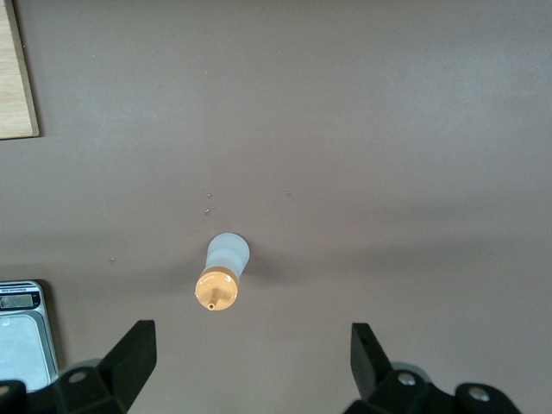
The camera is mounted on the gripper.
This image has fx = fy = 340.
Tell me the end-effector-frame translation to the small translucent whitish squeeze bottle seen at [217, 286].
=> 6.1 centimeters left / 6.6 centimeters down / 24.4 centimeters forward.
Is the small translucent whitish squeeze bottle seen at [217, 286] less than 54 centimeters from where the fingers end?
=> Yes.
